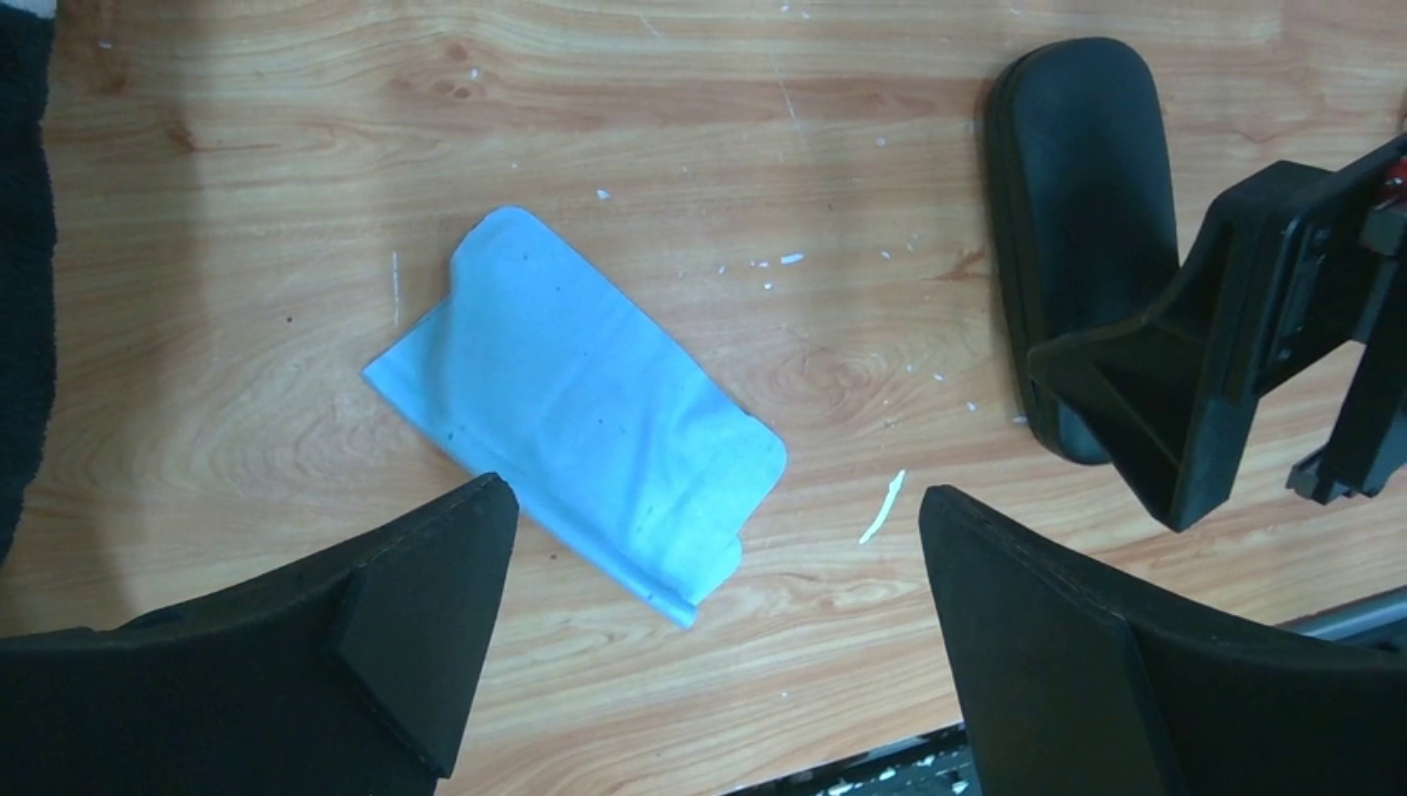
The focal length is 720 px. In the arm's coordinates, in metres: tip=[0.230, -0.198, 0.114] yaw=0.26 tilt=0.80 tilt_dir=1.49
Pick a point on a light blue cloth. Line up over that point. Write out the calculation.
Light blue cloth: pixel (535, 373)
Spot straight below the gripper: (619, 421)
Error right in the image ≈ -0.028 m
Error up in the image ≈ 0.017 m
Image right, in the arm's axes = (cos(yaw), sin(yaw)) = (cos(0.26), sin(0.26)) = (0.966, 0.257)
Image up, in the arm's axes = (-sin(yaw), cos(yaw)) = (-0.257, 0.966)
Move = error right × image right + error up × image up = -0.028 × (0.966, 0.257) + 0.017 × (-0.257, 0.966) = (-0.031, 0.009) m
Goal = tip + move = (0.230, -0.198) + (-0.031, 0.009) = (0.199, -0.189) m
Length of the move = √((-0.031)² + 0.009²) = 0.032 m
Lined up to begin with (within 0.02 m)? 0.032 ≥ 0.02, so no
